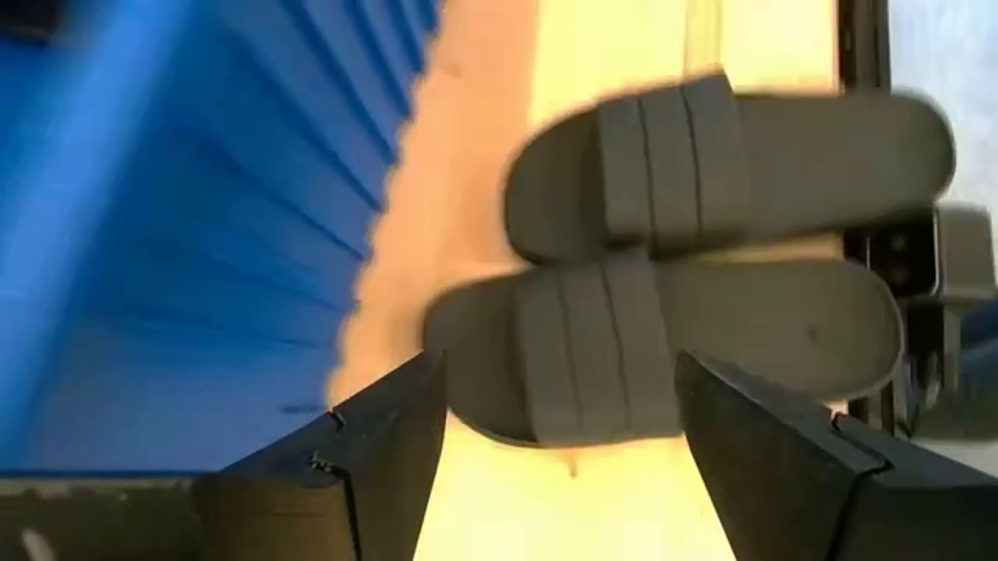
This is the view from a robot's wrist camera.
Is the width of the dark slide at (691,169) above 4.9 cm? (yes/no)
yes
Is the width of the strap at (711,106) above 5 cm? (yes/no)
no
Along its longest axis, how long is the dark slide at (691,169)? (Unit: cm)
23.2 cm
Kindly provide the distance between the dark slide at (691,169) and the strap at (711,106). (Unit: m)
0.033 m
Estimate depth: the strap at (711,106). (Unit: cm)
25.1 cm
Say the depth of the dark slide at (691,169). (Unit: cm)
24.9 cm
